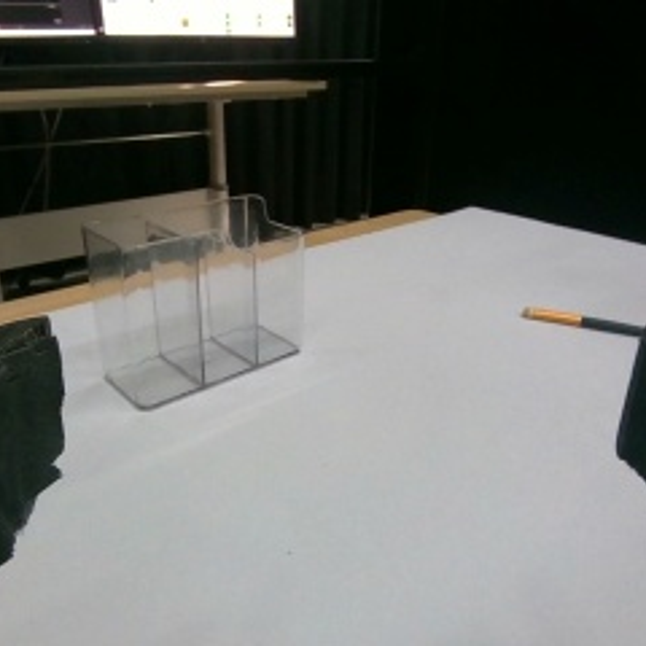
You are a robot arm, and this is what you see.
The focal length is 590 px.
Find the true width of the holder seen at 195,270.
0.134m

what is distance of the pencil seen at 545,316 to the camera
0.465m

